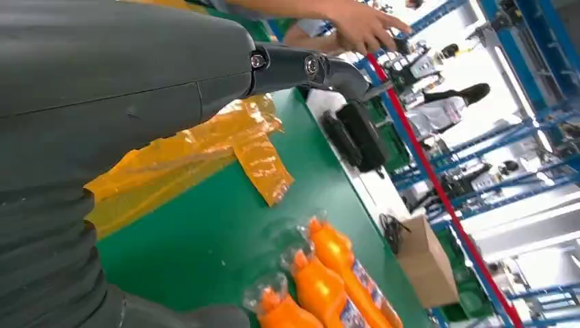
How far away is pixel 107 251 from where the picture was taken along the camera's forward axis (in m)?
0.265

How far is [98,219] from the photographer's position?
0.887 feet
